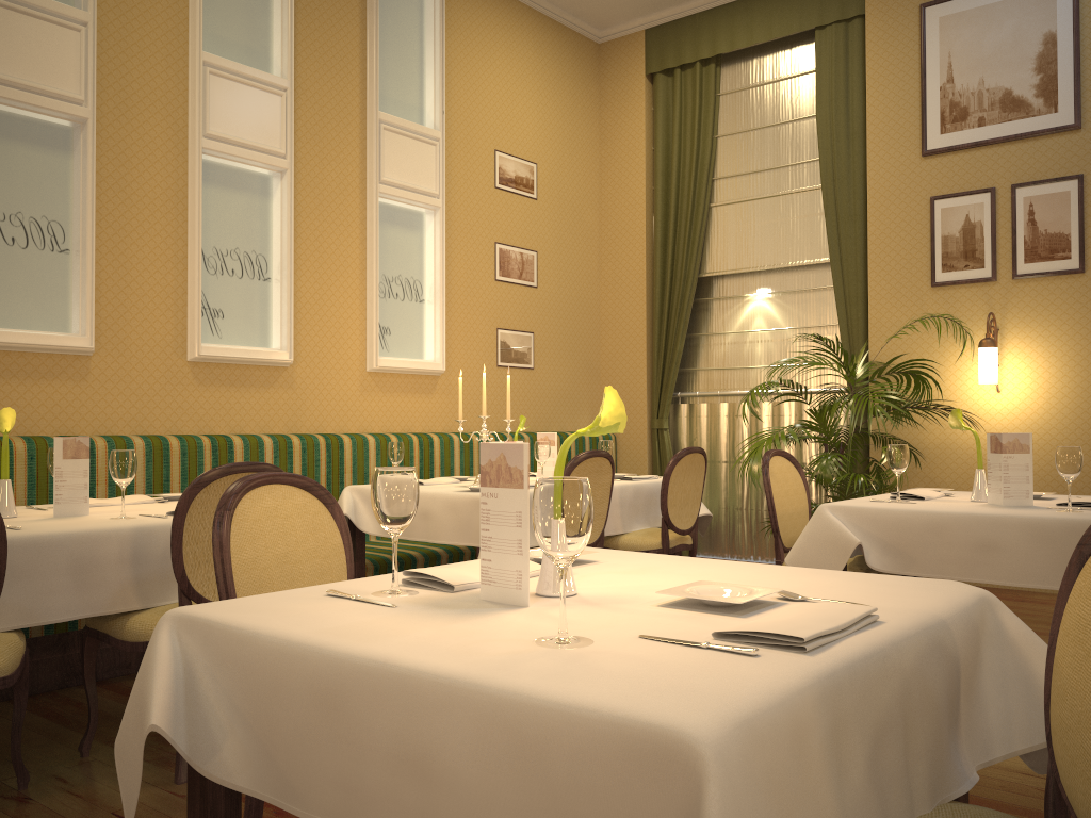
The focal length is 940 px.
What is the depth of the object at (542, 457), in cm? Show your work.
Edge pixels: (543, 441), (544, 477)
Actual size: about 18.9 cm
Size in pixels = sqrt((544 - 543)^2 + (477 - 441)^2) = 36 px
Distance from the camera = focal length * actual size / size in pixels = 940 * 18.9 / 36 = 493.5 cm
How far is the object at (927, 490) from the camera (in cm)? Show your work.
Edge pixels: (907, 491), (953, 491)
Actual size: about 20.6 cm
Size in pixels = 953 - 907 = 46 px
Distance from the camera = focal length * actual size / size in pixels = 940 * 20.6 / 46 = 421.0 cm
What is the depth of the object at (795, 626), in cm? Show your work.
Edge pixels: (715, 630), (869, 624)
Actual size: about 22.8 cm
Size in pixels = sqrt((869 - 715)^2 + (630 - 624)^2) = 154 px
Distance from the camera = focal length * actual size / size in pixels = 940 * 22.8 / 154 = 139.2 cm
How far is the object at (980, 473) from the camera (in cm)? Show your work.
Edge pixels: (957, 408), (985, 502)
Actual size: about 39.7 cm
Size in pixels = sqrt((985 - 957)^2 + (502 - 408)^2) = 98 px
Distance from the camera = focal length * actual size / size in pixels = 940 * 39.7 / 98 = 380.8 cm
